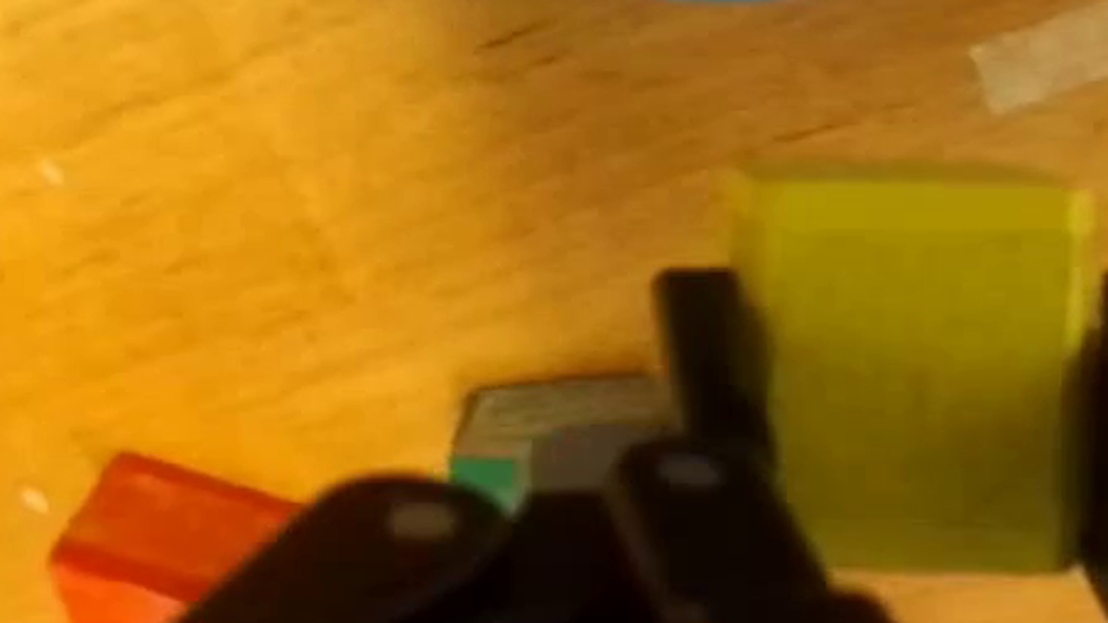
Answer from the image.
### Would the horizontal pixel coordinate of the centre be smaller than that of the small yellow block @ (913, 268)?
Yes

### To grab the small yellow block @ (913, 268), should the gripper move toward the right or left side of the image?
Right

